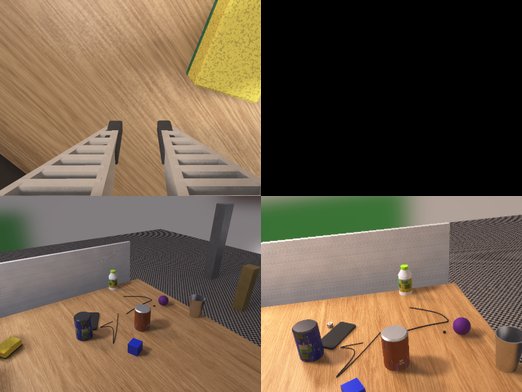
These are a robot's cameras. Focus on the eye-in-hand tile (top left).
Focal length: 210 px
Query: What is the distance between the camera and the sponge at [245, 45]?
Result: ~14.9 centimetres
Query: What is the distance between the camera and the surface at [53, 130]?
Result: ~21.8 centimetres
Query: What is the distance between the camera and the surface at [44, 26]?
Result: ~17.8 centimetres
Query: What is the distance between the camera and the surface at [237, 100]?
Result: ~20.1 centimetres
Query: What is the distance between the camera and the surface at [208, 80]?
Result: ~16.0 centimetres
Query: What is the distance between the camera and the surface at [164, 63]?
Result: ~18.8 centimetres
